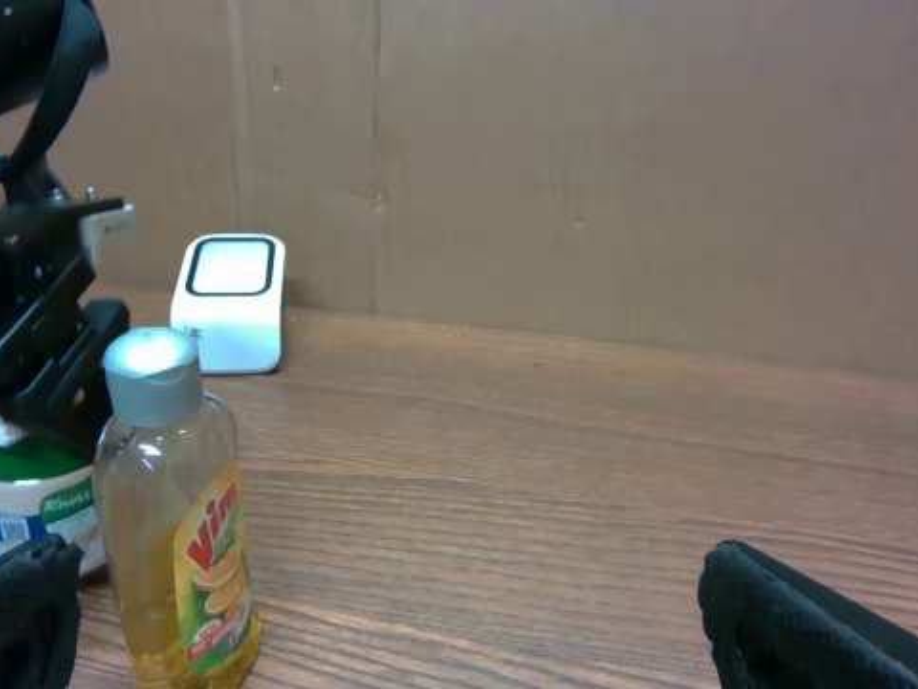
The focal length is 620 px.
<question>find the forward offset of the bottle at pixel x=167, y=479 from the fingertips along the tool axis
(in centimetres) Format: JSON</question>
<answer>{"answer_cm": 10.3}</answer>
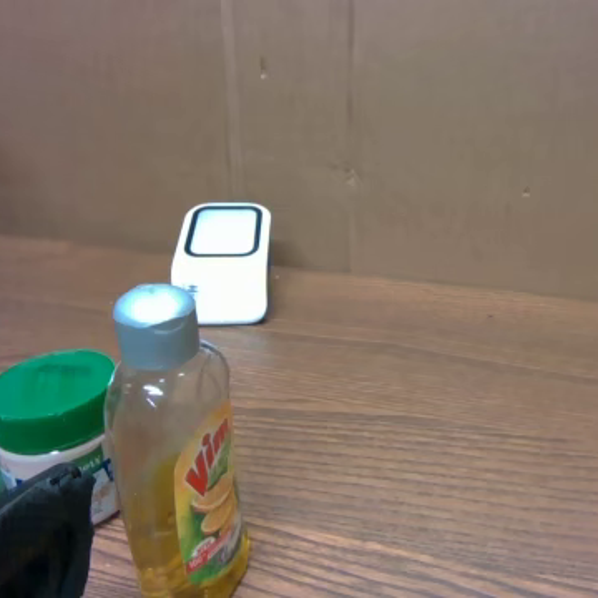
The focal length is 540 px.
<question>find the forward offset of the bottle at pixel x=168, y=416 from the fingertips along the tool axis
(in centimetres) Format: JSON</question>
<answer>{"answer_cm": 10.3}</answer>
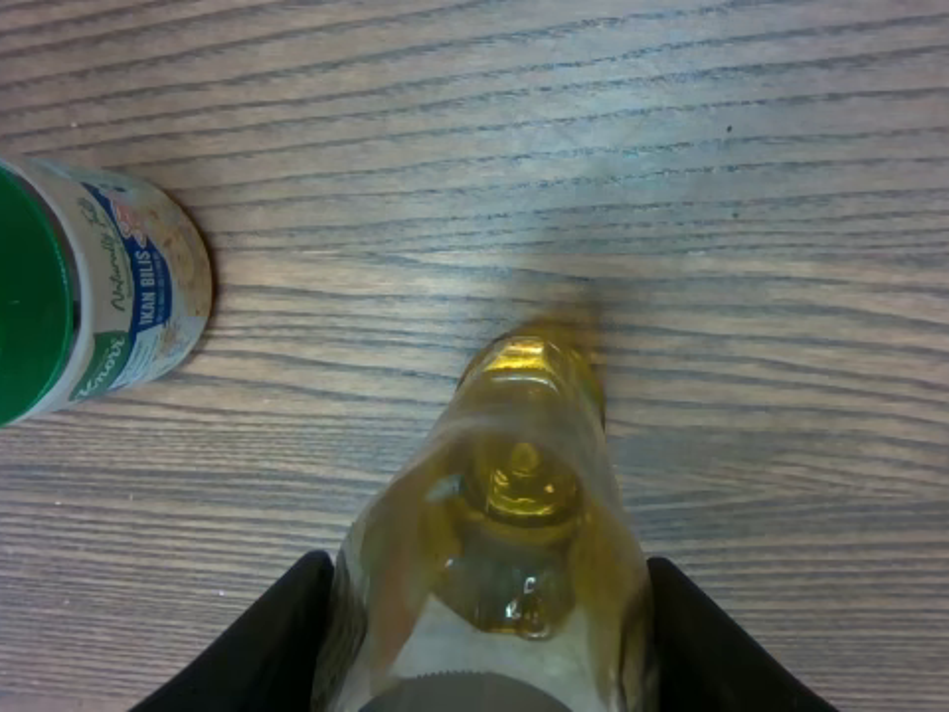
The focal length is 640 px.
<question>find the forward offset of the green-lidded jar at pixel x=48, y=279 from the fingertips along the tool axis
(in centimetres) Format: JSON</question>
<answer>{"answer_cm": 5.8}</answer>
